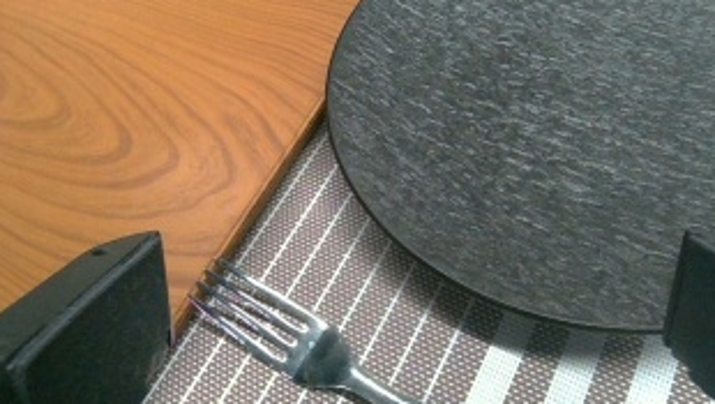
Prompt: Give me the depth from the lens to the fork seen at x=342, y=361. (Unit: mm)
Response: 175

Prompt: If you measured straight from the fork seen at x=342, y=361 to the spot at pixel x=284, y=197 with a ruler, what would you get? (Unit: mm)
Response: 75

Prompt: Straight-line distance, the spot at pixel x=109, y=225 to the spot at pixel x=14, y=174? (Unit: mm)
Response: 64

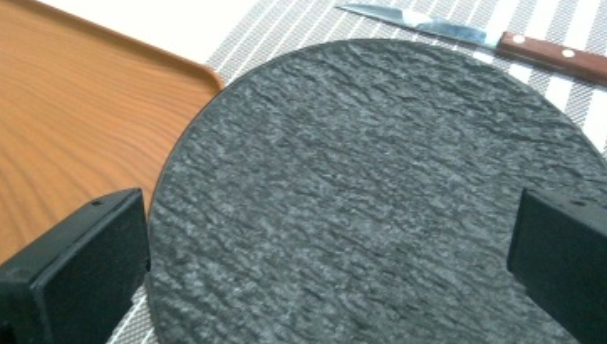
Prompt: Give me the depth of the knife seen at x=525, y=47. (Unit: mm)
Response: 216

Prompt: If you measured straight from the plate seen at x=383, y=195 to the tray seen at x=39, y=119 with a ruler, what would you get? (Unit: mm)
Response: 212

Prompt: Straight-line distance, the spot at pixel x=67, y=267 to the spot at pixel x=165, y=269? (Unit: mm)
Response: 97

